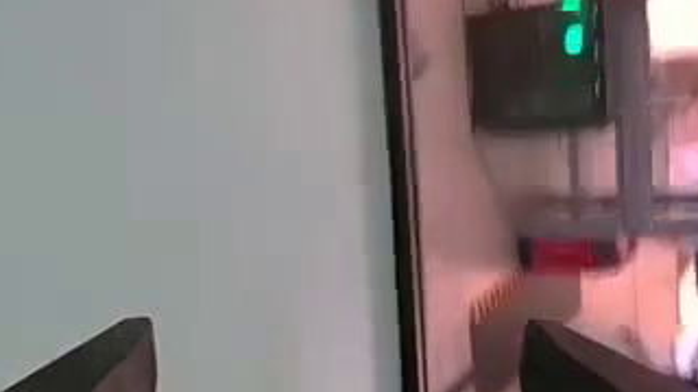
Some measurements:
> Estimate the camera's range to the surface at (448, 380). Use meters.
2.812
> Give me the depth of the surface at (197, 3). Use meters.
0.334
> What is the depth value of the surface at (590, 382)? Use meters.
0.088
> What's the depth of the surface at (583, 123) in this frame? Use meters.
2.755
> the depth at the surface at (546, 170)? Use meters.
3.256
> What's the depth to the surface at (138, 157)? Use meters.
0.302
